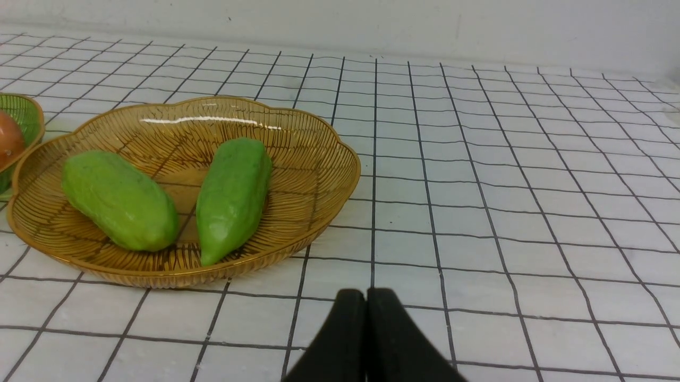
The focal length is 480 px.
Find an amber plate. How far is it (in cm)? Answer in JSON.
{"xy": [319, 158], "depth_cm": 44.1}
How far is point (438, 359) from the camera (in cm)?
8.3
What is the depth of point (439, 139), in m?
0.530
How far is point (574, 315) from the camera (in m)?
0.326
